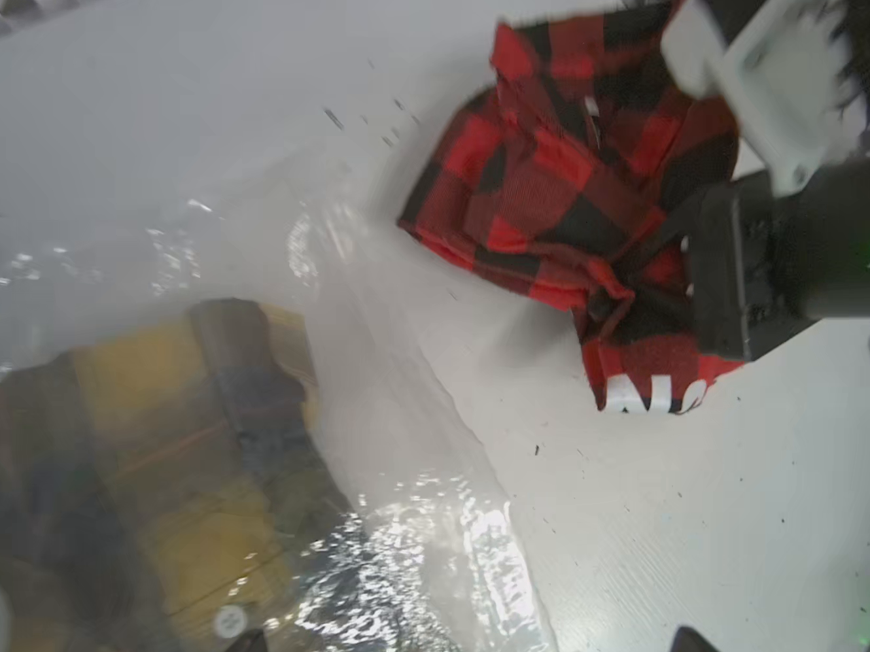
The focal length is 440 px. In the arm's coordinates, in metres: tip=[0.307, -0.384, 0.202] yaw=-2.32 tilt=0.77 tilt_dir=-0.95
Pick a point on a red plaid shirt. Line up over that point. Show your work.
Red plaid shirt: at (568, 157)
Going straight down, the gripper lands at: (380, 560)
Gap right in the picture ≈ 0.101 m
Gap up in the picture ≈ 0.213 m
Picture right, in the arm's axes = (cos(yaw), sin(yaw)) = (cos(-2.32), sin(-2.32)) = (-0.681, -0.732)
Picture up, in the arm's axes = (-sin(yaw), cos(yaw)) = (0.732, -0.681)
Move = gap right · picture right + gap up · picture up = 0.101 · (-0.681, -0.732) + 0.213 · (0.732, -0.681) = (0.087, -0.219) m
Goal = tip + move = (0.307, -0.384) + (0.087, -0.219) = (0.394, -0.603) m
Distance to move = √(0.087² + (-0.219)²) = 0.236 m
Lined up before moving (within 0.02 m)? 0.236 ≥ 0.02, so no
